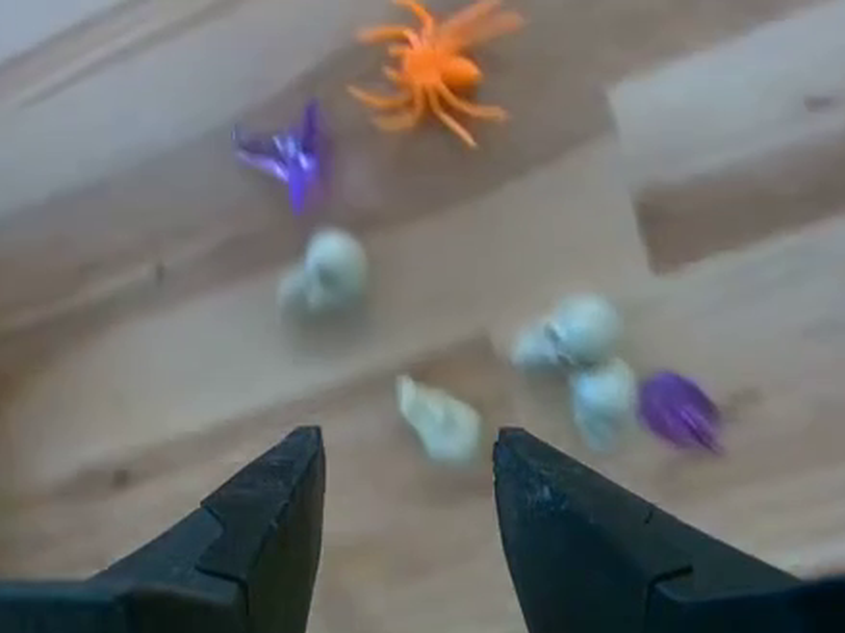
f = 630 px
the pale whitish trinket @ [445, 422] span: 0.024m
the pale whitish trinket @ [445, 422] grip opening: 0.015m
